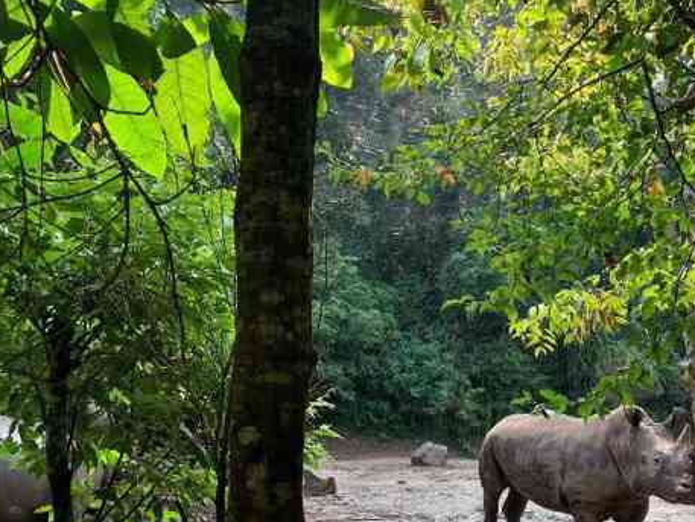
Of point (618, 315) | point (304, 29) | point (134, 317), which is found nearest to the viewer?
point (304, 29)

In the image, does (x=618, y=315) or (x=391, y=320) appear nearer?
(x=618, y=315)

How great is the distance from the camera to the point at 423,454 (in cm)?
1677

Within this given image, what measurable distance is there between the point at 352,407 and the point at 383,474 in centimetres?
632

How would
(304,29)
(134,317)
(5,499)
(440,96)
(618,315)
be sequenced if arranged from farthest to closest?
(440,96)
(5,499)
(618,315)
(134,317)
(304,29)

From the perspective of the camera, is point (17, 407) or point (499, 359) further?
point (499, 359)

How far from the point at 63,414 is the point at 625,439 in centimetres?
666

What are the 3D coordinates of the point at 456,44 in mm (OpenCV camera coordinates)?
(395, -781, 3050)

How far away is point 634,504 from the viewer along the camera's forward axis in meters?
8.31

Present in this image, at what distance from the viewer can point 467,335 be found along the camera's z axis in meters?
22.9

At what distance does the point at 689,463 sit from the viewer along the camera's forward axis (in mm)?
7721

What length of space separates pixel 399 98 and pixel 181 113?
82.6 ft

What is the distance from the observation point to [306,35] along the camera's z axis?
91cm

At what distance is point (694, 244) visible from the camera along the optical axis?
261 cm

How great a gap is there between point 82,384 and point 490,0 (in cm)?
173

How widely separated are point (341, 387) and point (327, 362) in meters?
1.16

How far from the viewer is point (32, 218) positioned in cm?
247

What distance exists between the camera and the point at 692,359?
604 cm

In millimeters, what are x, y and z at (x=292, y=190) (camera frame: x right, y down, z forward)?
(-59, -75, 896)

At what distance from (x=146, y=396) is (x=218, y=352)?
0.32m

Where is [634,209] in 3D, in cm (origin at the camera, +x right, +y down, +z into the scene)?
(120, -21, 353)

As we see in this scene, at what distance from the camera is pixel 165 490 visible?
2759mm

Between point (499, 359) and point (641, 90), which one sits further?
point (499, 359)
